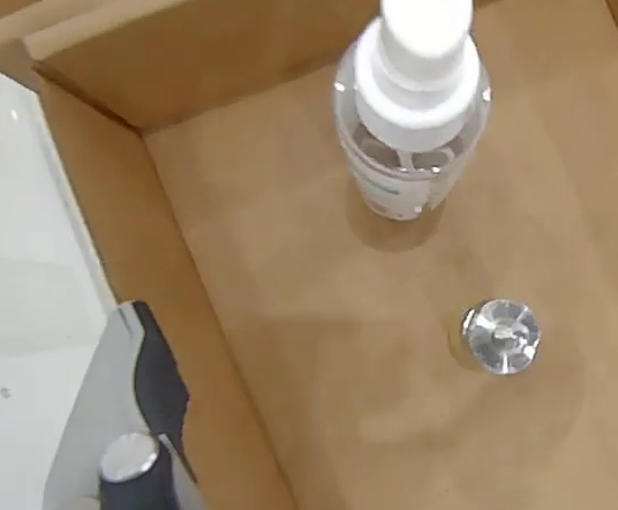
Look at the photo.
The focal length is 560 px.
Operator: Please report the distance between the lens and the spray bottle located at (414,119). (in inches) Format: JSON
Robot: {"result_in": 4.4}
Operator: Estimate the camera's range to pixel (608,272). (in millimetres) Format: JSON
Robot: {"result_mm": 209}
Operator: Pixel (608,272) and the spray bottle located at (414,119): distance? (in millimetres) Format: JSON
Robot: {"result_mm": 145}
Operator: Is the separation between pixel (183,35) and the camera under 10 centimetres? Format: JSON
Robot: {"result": false}
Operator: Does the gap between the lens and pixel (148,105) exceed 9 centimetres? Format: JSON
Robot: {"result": true}
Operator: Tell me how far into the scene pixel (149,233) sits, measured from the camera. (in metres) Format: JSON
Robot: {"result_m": 0.207}
